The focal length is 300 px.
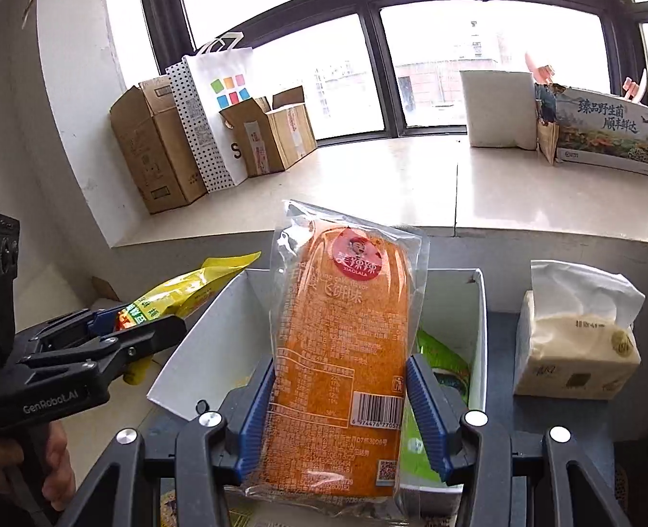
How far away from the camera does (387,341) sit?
115 millimetres

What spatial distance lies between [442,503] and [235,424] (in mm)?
162

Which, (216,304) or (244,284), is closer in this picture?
(216,304)

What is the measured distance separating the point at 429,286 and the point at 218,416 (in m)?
0.255

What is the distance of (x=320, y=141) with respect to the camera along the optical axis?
2.984 ft

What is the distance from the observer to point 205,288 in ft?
0.564

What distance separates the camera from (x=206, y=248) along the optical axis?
52.1 centimetres

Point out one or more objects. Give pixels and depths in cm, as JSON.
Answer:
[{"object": "orange cracker packet", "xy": [341, 353], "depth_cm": 10.9}, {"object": "tissue pack", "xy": [577, 358], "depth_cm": 18.4}, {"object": "blue-covered counter", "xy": [539, 415], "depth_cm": 21.6}]

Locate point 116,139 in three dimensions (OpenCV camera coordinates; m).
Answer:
(-0.657, -0.405, 0.709)

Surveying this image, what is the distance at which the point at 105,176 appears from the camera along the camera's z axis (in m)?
0.699

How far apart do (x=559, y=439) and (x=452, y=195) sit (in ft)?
1.251

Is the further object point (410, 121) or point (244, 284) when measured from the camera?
point (410, 121)

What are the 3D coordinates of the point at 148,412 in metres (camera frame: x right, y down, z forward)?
(-0.529, 0.424, 0.680)

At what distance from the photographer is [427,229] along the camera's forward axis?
0.334 meters

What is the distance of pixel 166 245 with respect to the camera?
22.82 inches

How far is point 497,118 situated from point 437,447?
0.658 m

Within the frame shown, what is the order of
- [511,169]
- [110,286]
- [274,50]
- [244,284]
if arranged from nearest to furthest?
[244,284], [511,169], [274,50], [110,286]

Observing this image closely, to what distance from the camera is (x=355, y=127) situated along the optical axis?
85.9 centimetres
